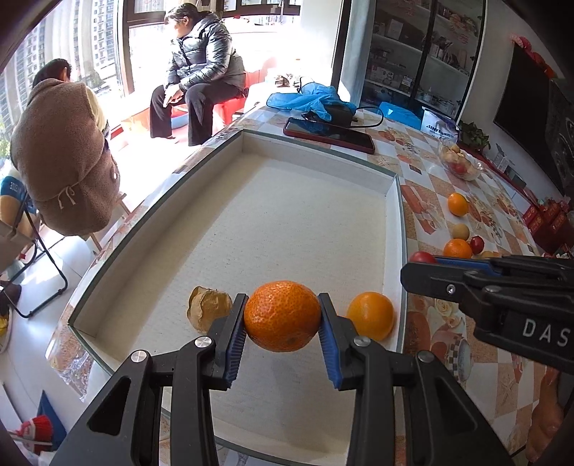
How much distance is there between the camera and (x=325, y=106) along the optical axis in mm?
367

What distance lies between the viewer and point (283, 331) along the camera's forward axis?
0.292ft

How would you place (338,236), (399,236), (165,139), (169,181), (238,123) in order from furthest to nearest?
(165,139), (238,123), (169,181), (338,236), (399,236)

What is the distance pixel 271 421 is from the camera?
0.344 feet

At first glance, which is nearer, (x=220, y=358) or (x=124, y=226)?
(x=220, y=358)

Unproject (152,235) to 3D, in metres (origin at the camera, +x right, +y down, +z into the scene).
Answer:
(-0.113, -0.008, 0.168)

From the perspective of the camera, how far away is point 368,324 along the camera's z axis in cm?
12.5

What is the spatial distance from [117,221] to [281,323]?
1.077 m

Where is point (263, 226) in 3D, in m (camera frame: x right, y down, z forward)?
(-0.017, -0.017, 0.203)

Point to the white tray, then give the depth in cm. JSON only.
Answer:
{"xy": [393, 229], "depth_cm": 20.1}

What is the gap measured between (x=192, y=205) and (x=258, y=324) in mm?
161

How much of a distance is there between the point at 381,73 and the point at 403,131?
142.3 centimetres

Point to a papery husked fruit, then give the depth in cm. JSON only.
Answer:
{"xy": [208, 307], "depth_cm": 12.4}

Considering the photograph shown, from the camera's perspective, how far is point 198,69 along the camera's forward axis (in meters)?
0.889

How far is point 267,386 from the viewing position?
0.120 metres

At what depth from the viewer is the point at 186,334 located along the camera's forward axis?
5.28 inches

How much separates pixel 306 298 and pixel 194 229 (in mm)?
137

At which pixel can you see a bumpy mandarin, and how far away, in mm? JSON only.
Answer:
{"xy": [282, 315], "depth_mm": 90}

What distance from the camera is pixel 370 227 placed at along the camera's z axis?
217mm

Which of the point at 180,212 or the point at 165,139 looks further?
the point at 165,139
